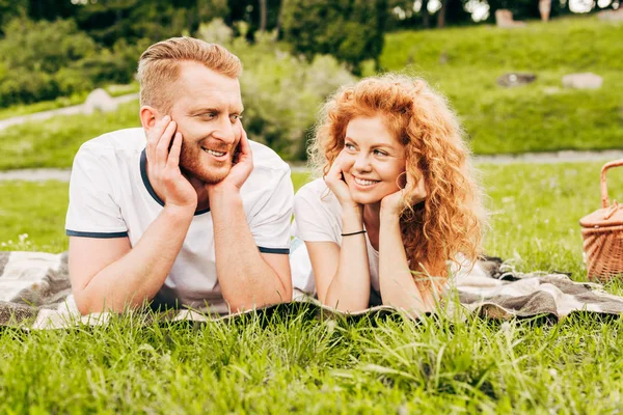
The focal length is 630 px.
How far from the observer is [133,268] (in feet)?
10.2

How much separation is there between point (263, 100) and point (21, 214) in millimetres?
6527

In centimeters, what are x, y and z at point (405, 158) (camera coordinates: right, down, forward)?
(53, -28, 355)

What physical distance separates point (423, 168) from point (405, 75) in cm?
73

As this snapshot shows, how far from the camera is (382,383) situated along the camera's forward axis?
247 cm

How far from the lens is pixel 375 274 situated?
3.74m

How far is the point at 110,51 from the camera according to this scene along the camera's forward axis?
28438 mm

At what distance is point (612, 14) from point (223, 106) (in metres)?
29.9

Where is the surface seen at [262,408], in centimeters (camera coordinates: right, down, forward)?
(-17, 69, 216)

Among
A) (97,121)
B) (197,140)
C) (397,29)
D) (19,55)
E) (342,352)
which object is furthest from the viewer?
(397,29)

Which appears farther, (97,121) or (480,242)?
(97,121)

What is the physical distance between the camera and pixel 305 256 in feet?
14.2

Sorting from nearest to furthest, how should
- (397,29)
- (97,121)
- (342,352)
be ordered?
(342,352) → (97,121) → (397,29)

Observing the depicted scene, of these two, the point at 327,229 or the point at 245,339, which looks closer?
the point at 245,339

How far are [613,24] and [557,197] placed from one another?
21.0m

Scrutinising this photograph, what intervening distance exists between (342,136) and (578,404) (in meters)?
2.12

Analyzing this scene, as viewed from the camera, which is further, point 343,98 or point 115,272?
point 343,98

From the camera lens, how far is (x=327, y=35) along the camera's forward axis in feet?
64.6

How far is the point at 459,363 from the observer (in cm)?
234

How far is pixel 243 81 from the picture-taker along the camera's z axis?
14.8 meters

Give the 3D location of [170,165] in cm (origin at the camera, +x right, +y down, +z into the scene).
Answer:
(-70, -21, 316)

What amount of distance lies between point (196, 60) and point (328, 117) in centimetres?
92

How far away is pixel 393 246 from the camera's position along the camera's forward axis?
3381 millimetres
